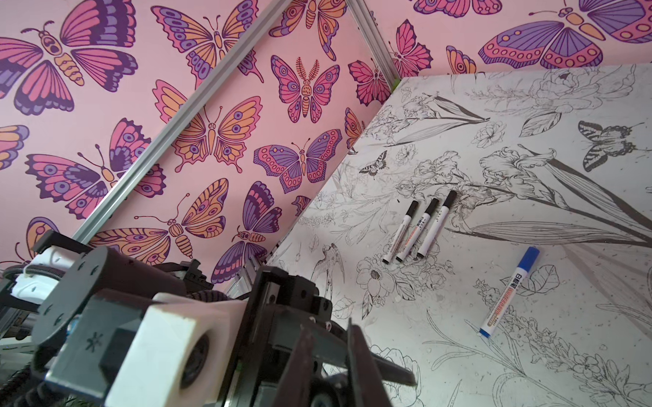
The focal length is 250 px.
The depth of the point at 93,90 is 50.5cm.
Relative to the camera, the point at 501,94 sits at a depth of 52.7cm.
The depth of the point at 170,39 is 53.7cm.
